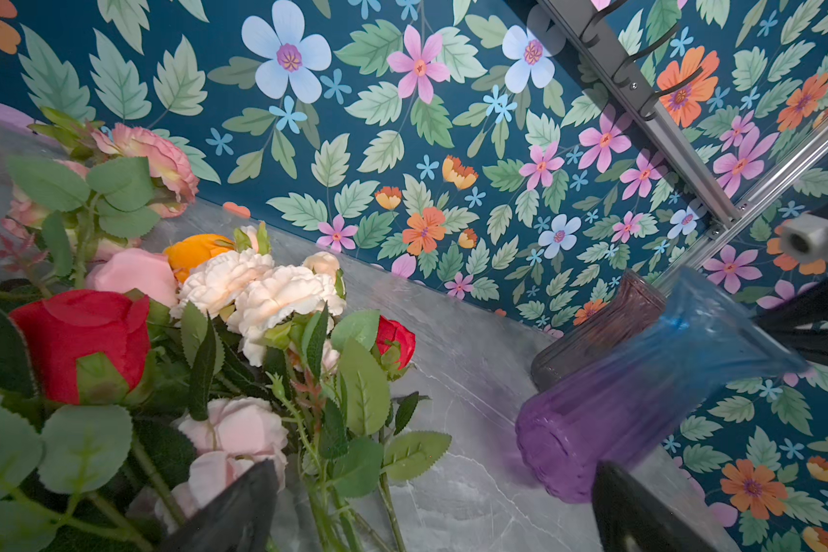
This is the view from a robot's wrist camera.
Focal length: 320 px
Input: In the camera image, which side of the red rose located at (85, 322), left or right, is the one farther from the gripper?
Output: left
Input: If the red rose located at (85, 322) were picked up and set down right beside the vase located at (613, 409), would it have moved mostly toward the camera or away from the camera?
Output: away from the camera
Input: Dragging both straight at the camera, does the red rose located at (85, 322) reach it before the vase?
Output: yes
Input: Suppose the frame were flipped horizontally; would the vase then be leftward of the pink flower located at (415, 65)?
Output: yes
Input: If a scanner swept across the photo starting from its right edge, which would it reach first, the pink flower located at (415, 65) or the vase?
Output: the vase
